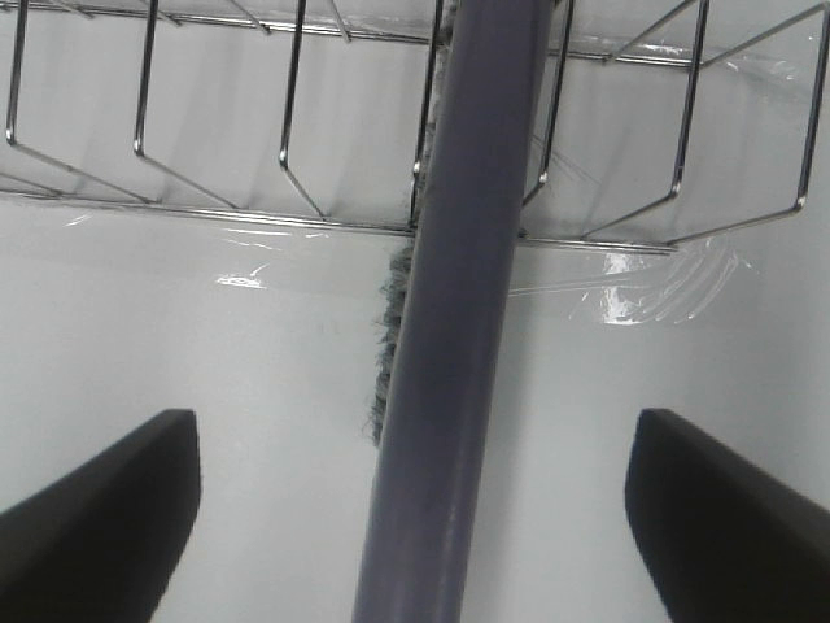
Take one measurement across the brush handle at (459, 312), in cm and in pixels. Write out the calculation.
True size ≈ 2.9 cm
Endpoints: (406, 304), (502, 319)
Apparent size = √((502 - 406)² + (319 - 304)²) = 97 px
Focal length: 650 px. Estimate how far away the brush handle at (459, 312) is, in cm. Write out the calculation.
Depth = focal length · true size / apparent size = 650 · 2.9 / 97 = 19.4 cm
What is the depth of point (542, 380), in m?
0.29
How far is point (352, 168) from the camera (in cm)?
28.6
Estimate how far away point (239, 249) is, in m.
0.29
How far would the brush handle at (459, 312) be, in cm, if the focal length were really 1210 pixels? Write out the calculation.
Depth = focal length · true size / apparent size = 1210 · 2.9 / 97 = 36.2 cm
